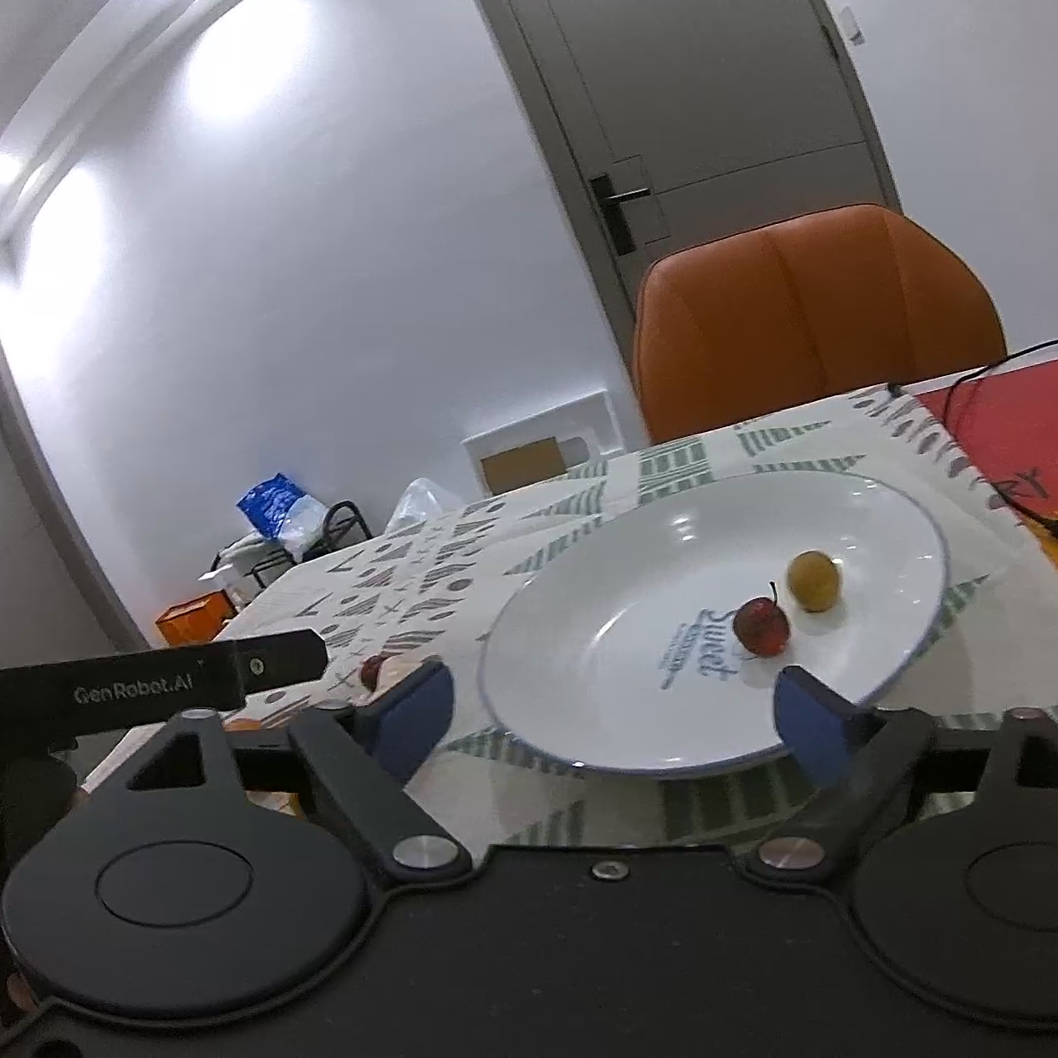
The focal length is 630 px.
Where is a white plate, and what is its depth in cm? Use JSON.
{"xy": [613, 663], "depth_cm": 29.6}
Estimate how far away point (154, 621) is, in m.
2.328
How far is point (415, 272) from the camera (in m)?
1.666
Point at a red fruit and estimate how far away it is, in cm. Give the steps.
Location: (761, 626)
Opposite edges: (742, 644), (784, 611)
Size in the image = √((784 - 742)² + (644 - 611)²) = 53 px
Real size ≈ 2.2 cm
Distance from the camera = focal length × real size / size in the image = 630 × 2.2 / 53 = 26.2 cm
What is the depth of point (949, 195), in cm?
113.8
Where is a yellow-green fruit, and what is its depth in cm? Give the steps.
Location: (812, 577)
Opposite edges: (813, 551), (813, 611)
Size in the image = 611 - 551 = 60 px
Real size ≈ 2.7 cm
Distance from the camera = focal length × real size / size in the image = 630 × 2.7 / 60 = 28.4 cm
